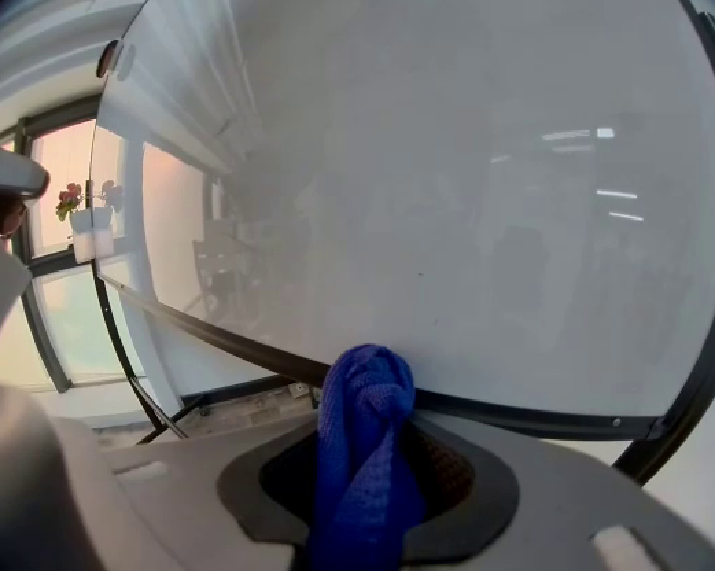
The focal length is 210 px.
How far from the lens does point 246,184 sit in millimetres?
108

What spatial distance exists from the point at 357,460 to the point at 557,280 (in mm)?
113

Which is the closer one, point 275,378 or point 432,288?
point 432,288

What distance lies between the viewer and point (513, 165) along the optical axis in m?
0.061

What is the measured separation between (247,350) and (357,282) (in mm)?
109

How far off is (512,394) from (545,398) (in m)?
0.020

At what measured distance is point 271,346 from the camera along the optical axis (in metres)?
0.134

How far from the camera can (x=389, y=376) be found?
0.294 ft

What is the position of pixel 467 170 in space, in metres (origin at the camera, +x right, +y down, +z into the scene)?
(0.041, -0.044, 0.068)

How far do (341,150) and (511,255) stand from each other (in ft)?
0.275

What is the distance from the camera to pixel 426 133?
0.070m

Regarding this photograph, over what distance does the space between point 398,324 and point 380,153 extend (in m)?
0.076

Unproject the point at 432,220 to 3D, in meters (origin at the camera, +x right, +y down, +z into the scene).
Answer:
(0.030, -0.026, 0.078)

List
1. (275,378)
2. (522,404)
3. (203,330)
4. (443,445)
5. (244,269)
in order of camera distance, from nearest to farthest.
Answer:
(443,445), (522,404), (244,269), (203,330), (275,378)

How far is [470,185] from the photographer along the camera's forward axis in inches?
2.74

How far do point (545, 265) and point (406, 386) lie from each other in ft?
0.263

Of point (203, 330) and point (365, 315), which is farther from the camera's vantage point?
point (203, 330)

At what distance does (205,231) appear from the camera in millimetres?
133

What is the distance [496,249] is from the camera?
71mm

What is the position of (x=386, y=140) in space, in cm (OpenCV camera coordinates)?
(1.1, -6.0, 7.7)

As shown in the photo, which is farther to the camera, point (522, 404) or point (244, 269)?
point (244, 269)

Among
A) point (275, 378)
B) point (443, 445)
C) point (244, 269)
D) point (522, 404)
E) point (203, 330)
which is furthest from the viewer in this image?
point (275, 378)

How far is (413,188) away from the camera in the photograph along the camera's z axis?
7.8cm
